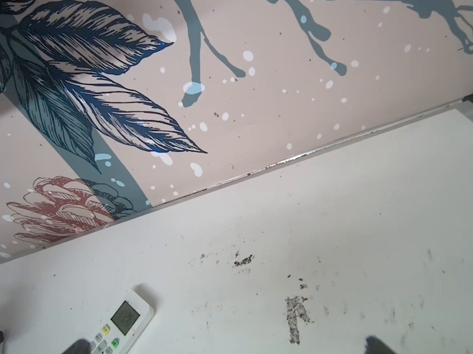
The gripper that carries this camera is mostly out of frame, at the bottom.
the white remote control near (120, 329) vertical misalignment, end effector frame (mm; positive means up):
-201
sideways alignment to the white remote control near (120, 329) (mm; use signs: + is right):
-131
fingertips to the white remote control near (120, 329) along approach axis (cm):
17
